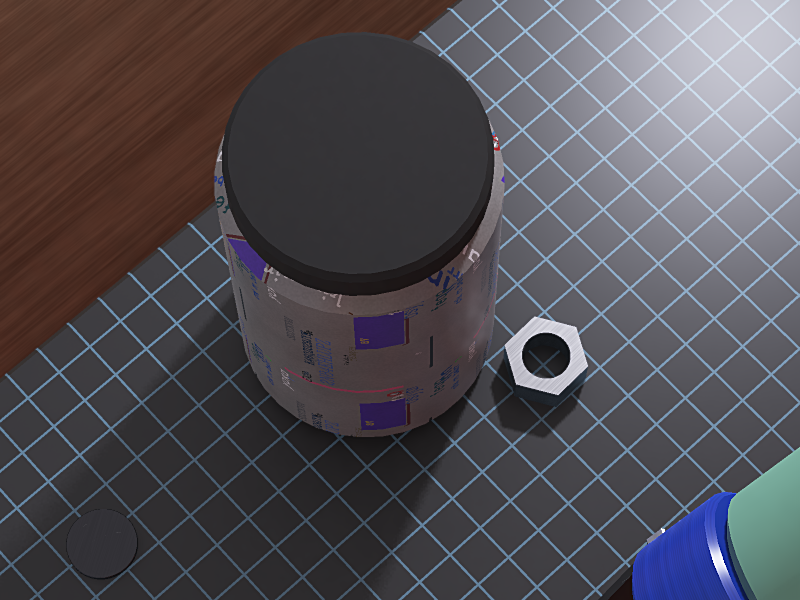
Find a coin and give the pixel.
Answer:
(102, 544)

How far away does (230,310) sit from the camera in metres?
0.904

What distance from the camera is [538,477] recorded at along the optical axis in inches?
34.72

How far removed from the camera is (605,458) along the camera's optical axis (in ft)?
2.901

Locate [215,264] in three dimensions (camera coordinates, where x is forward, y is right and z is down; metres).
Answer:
(0.910, -0.065, -0.013)

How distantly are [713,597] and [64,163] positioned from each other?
2.813 ft

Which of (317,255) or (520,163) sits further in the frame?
(520,163)

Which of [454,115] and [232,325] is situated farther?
[232,325]

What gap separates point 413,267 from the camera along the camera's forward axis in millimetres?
751

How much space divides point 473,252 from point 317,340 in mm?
59

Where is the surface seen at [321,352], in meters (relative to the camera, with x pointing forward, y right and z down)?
(0.804, -0.025, 0.016)

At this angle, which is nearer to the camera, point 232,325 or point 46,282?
point 232,325

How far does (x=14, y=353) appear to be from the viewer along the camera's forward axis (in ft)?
5.092

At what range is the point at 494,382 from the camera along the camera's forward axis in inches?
35.20

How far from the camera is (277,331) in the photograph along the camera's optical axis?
806mm

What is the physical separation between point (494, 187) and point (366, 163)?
0.138 ft

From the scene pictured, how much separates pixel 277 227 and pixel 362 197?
1.05 inches

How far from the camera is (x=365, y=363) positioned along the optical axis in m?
0.808
